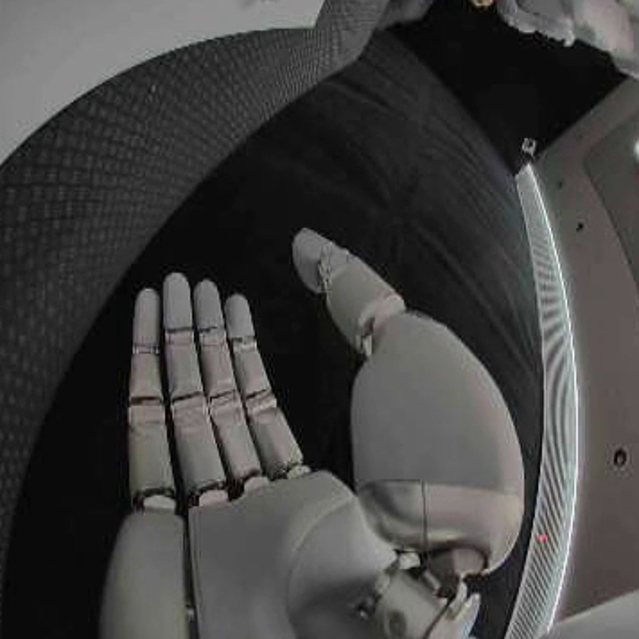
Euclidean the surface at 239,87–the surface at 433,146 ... 132 centimetres
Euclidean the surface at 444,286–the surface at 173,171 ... 94 centimetres
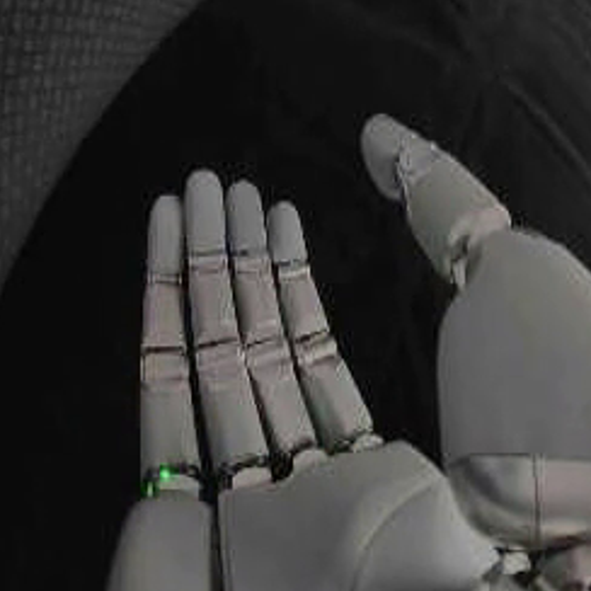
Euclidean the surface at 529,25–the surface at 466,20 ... 30 centimetres
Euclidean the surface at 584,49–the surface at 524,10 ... 35 centimetres
